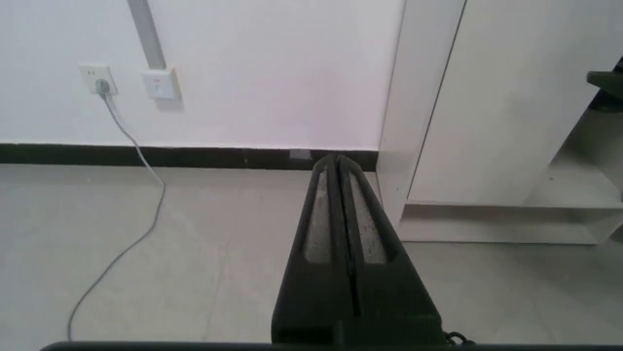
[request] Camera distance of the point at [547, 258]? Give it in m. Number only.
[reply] 0.812
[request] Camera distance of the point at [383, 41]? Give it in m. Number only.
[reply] 0.775
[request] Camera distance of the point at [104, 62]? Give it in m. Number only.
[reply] 0.805
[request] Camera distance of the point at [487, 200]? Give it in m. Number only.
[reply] 0.714
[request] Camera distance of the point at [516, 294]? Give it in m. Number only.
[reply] 0.736
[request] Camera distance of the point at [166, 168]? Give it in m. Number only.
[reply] 0.997
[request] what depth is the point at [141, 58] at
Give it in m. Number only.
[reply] 0.796
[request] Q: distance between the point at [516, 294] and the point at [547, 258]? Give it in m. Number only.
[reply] 0.166
